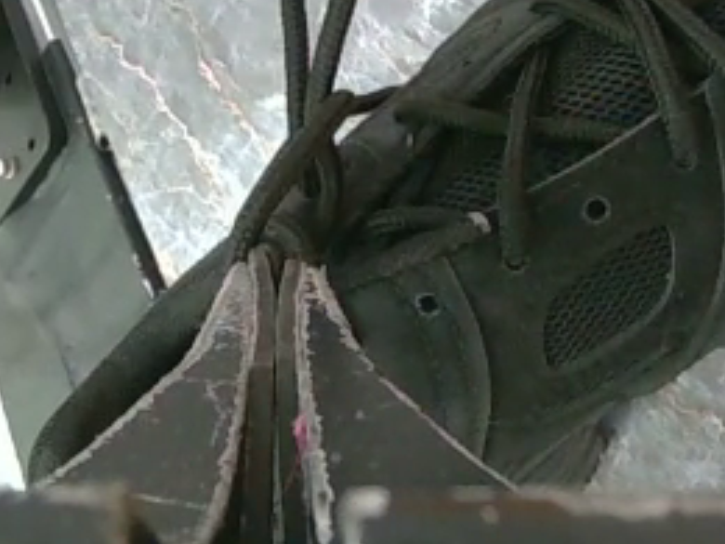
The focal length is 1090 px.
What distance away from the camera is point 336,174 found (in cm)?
19.1

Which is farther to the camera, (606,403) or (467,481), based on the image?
(606,403)

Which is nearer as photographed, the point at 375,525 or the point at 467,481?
the point at 375,525

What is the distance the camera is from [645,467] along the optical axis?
0.270 meters

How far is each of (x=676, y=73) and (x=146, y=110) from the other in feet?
0.933

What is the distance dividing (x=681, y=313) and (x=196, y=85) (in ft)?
0.816

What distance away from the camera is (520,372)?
18.8cm

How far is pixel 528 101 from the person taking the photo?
18.1 cm

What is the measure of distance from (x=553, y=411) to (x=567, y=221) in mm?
42

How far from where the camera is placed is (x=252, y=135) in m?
0.373

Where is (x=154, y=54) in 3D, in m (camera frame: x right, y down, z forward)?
(-0.081, -0.085, 0.416)

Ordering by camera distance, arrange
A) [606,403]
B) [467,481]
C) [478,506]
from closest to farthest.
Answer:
1. [478,506]
2. [467,481]
3. [606,403]

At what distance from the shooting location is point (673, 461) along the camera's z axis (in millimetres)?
264

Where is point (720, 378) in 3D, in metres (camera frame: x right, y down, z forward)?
(0.081, 0.023, 0.257)

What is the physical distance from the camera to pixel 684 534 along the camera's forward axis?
3.5cm

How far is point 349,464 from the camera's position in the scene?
0.084 m

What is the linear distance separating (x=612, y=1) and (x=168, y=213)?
250mm

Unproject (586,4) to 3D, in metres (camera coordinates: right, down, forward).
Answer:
(0.038, -0.046, 0.184)

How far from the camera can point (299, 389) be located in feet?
0.327

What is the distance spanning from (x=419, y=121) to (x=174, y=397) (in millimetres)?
104

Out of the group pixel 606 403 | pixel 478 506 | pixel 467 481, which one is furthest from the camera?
pixel 606 403

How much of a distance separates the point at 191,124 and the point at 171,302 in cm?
16.5
